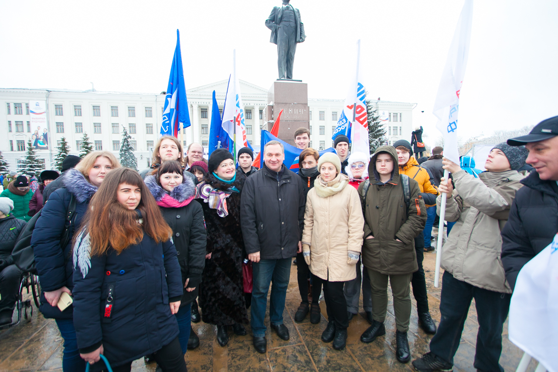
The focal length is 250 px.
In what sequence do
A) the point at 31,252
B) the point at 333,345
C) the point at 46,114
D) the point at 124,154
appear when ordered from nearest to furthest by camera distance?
the point at 31,252
the point at 333,345
the point at 124,154
the point at 46,114

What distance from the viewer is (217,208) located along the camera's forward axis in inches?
102

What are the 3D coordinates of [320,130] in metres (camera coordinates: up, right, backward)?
(12.04, 8.89, -54.38)

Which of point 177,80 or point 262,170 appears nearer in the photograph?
point 262,170

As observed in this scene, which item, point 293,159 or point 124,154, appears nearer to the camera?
point 293,159

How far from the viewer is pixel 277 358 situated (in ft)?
7.84

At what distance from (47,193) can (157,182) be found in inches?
38.1

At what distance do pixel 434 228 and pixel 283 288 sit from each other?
22.2 feet

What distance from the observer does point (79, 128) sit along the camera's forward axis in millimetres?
47000

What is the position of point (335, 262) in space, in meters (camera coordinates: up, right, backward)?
(-0.76, 0.57, -2.51)

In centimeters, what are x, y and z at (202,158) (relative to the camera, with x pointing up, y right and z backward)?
(49, -139, -454)

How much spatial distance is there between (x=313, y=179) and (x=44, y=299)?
267cm

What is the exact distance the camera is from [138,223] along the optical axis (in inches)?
68.3

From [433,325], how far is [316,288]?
4.27 feet

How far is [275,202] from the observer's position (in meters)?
2.60

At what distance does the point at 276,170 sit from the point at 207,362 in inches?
77.1

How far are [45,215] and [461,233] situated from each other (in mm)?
3178

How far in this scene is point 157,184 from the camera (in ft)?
7.33

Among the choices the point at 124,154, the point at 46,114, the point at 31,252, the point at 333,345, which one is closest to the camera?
the point at 31,252

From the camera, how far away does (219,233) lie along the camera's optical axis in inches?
105

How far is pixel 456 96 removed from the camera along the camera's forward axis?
7.33 feet

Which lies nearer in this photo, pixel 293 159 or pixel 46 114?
pixel 293 159

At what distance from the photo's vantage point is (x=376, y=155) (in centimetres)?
252
